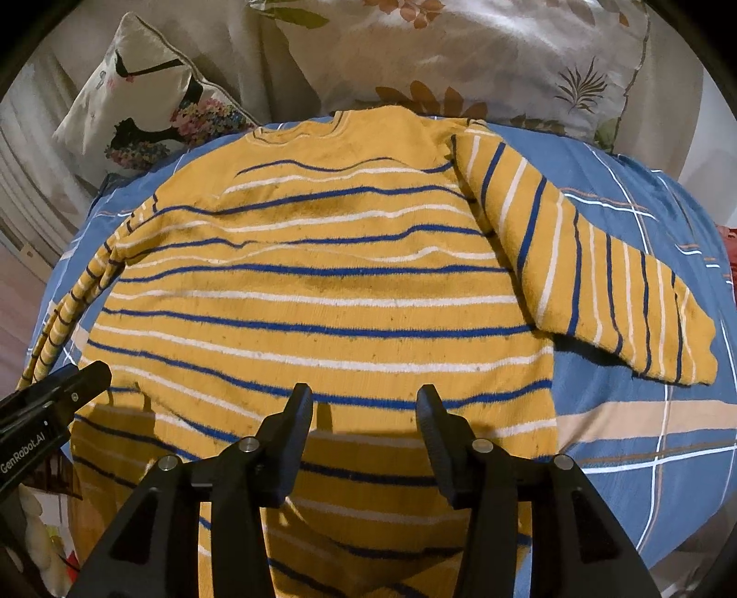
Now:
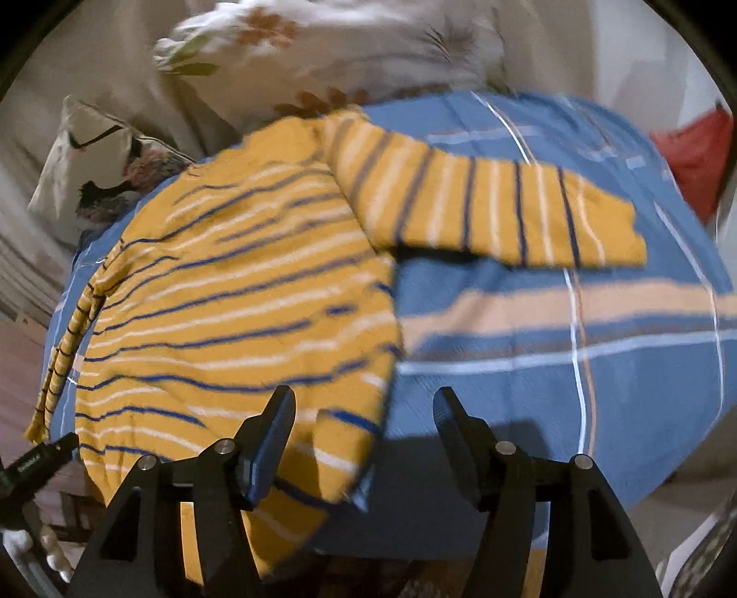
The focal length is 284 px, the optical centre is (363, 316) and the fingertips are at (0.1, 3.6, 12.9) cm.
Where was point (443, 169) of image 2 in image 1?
[589, 242]
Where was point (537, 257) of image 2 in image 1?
[654, 370]
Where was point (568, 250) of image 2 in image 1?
[674, 369]
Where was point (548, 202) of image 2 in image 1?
[666, 311]
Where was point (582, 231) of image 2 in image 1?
[685, 350]
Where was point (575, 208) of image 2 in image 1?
[681, 322]
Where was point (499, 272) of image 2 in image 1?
[625, 380]
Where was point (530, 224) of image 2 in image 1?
[653, 333]
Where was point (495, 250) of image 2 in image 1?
[631, 357]
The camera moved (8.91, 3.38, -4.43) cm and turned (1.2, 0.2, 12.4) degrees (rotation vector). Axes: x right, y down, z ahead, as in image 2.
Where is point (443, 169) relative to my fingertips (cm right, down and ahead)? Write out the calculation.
Same point in image 1: (589, 242)
Lens distortion: too large to triangulate
Depth ~ 20.7 cm
Right of the camera ~ 6.6 cm
Down from the camera ~ -12.3 cm
From the fingertips = (right, down, depth) - fingertips = (6.6, -12.3, 20.7) - (0.1, 3.6, 12.9) = (6.5, -15.9, 7.8) cm
Would closing now pinch that exact spot? no
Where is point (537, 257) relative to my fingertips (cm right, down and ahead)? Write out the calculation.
Same point in image 1: (654, 370)
Lens distortion: too large to triangulate
Depth ~ 15.7 cm
Right of the camera ~ 11.3 cm
Down from the camera ~ -3.9 cm
From the fingertips = (right, down, depth) - fingertips = (11.3, -3.9, 15.7) - (0.1, 3.6, 12.9) = (11.2, -7.5, 2.8) cm
Would closing now pinch that exact spot? no
